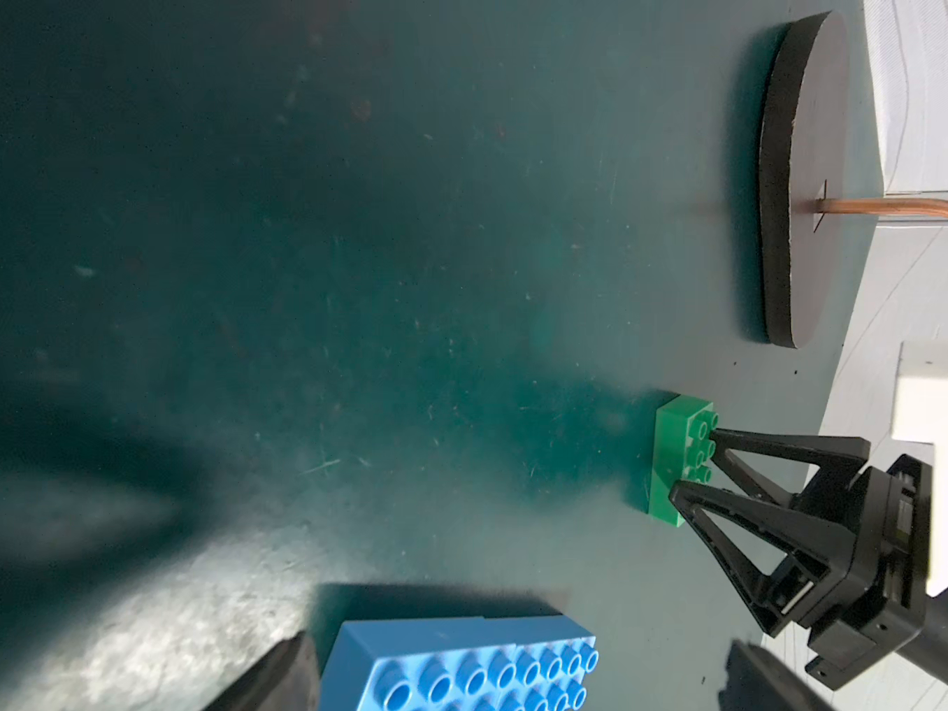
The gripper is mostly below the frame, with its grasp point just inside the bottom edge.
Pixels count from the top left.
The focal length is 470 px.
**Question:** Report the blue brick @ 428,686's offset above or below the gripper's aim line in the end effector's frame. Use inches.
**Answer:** Down: 1.5 inches

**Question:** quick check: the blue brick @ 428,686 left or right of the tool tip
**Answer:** Left

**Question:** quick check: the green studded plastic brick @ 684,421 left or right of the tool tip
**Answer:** Right

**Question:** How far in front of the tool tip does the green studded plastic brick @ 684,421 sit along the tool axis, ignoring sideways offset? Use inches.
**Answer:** Approx. 6.0 inches

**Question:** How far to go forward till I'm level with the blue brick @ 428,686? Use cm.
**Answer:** Approx. 2.4 centimeters

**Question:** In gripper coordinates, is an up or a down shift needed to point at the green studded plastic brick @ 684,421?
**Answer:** Down

